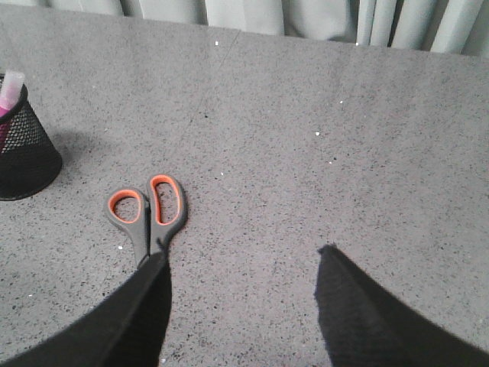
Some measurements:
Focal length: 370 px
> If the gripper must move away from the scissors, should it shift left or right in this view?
right
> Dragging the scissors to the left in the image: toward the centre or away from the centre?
away from the centre
